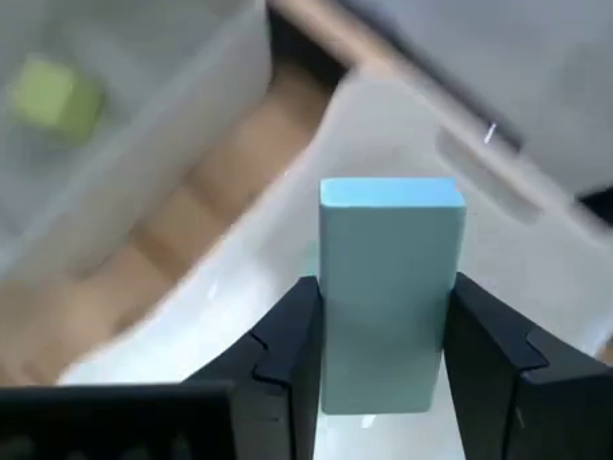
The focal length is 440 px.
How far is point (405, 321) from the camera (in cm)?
9.6
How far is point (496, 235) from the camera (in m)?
0.227
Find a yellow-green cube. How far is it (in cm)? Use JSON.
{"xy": [57, 97], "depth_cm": 23.4}
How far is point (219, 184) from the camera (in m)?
0.256
